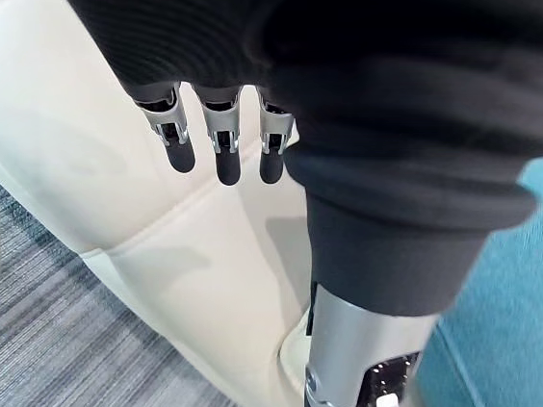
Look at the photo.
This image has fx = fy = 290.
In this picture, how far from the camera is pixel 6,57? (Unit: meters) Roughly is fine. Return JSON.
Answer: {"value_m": 0.22}
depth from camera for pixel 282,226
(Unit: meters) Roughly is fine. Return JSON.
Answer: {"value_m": 0.30}
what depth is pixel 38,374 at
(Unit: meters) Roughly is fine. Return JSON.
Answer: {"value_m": 0.48}
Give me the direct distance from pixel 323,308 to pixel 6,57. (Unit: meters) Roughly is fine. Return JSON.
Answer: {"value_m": 0.28}
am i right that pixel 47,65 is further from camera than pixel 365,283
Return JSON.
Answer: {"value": true}
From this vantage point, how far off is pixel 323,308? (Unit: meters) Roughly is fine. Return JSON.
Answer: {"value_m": 0.07}
